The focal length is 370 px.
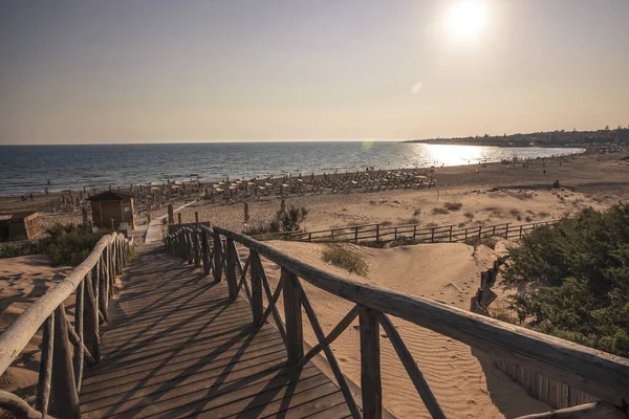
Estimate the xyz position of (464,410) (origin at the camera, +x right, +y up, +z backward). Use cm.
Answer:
(207, -276, -502)

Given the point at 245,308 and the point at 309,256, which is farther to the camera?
the point at 309,256

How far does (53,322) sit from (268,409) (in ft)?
5.70

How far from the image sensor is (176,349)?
3988mm

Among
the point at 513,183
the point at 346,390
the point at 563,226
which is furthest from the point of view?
the point at 513,183

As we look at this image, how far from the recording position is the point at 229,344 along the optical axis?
161 inches

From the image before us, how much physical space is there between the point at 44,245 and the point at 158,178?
56.1 m

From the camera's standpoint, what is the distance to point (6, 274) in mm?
8078

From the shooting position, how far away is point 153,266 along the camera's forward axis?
29.0 ft

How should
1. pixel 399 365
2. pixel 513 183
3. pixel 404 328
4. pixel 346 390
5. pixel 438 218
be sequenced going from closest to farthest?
pixel 346 390 → pixel 399 365 → pixel 404 328 → pixel 438 218 → pixel 513 183

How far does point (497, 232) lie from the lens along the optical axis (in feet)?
65.7

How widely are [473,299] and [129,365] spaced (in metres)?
6.40

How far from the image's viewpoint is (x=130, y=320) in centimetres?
491

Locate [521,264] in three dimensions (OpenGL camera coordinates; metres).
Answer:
(5.79, -1.54, -10.21)

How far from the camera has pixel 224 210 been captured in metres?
30.4

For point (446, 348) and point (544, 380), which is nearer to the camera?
point (544, 380)

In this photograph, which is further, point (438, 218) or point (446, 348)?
point (438, 218)

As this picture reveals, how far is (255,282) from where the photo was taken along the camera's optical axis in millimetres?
4535

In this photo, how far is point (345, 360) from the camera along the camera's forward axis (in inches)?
232

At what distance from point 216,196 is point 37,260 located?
27.0m

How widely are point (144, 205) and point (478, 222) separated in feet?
89.9

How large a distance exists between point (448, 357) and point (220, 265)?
14.3ft

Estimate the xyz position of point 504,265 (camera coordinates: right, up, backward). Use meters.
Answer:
(5.78, -1.70, -11.10)
